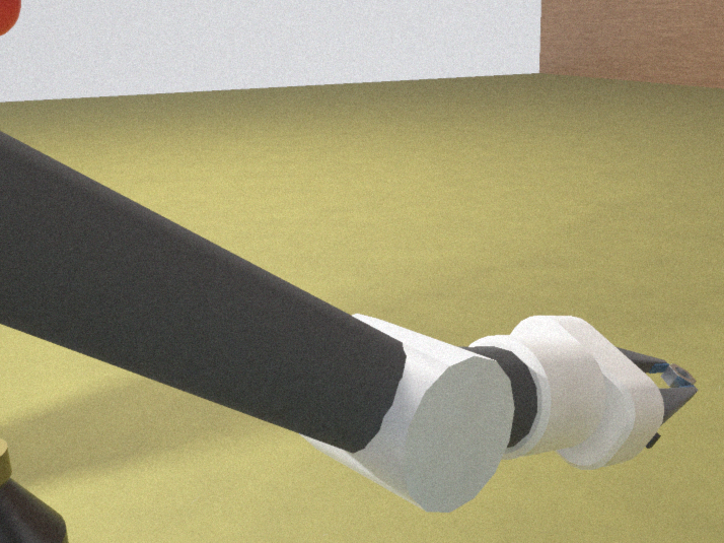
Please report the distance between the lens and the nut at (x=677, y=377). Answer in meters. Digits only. 0.558
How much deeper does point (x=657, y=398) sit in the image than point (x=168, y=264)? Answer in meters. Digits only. 0.192
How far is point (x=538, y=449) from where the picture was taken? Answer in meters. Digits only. 0.405
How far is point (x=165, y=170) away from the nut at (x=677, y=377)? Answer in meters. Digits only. 1.662
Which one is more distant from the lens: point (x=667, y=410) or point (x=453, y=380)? point (x=667, y=410)
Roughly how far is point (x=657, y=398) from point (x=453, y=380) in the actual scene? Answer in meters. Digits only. 0.177
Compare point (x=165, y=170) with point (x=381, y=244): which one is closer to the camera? point (x=381, y=244)
